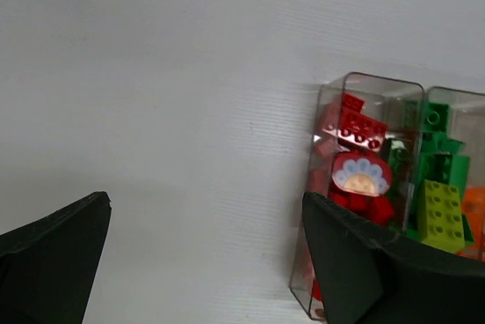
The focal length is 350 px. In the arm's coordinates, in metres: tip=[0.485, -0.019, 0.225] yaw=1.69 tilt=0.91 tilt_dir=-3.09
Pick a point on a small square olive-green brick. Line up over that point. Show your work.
Small square olive-green brick: pixel (439, 216)
Where the gripper would land: (194, 180)
Offset right in the picture ≈ 0.228 m
Offset up in the picture ≈ -0.033 m
Picture right, in the arm's axes = (cos(yaw), sin(yaw)) = (cos(1.69), sin(1.69)) = (-0.119, 0.993)
Picture up, in the arm's axes = (-sin(yaw), cos(yaw)) = (-0.993, -0.119)
Move = offset right × picture right + offset up × picture up = 0.228 × (-0.119, 0.993) + (-0.033) × (-0.993, -0.119) = (0.006, 0.230) m
New position = tip + move = (0.485, -0.019) + (0.006, 0.230) = (0.491, 0.211) m
Length of the move = √(0.006² + 0.230²) = 0.230 m
Lined up already (within 0.02 m)? 0.230 ≥ 0.02, so no
